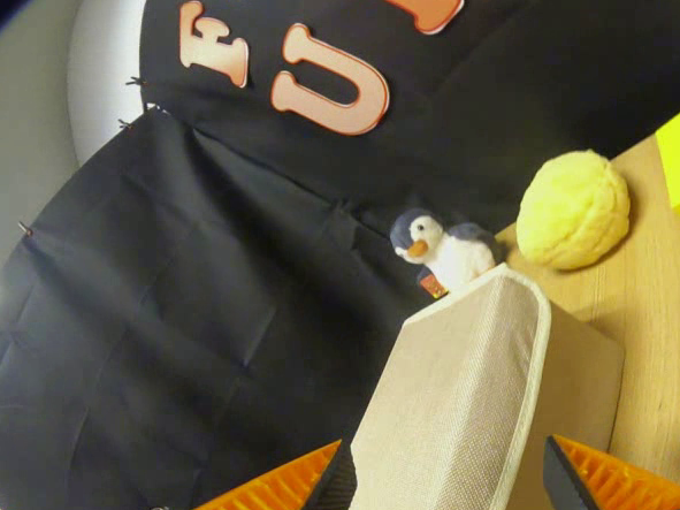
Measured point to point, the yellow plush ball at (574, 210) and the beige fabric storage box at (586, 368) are 22 centimeters apart.
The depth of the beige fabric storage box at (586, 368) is 23 centimeters.
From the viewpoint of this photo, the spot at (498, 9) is 43 centimeters away.
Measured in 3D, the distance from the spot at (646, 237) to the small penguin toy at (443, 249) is 33 centimeters.
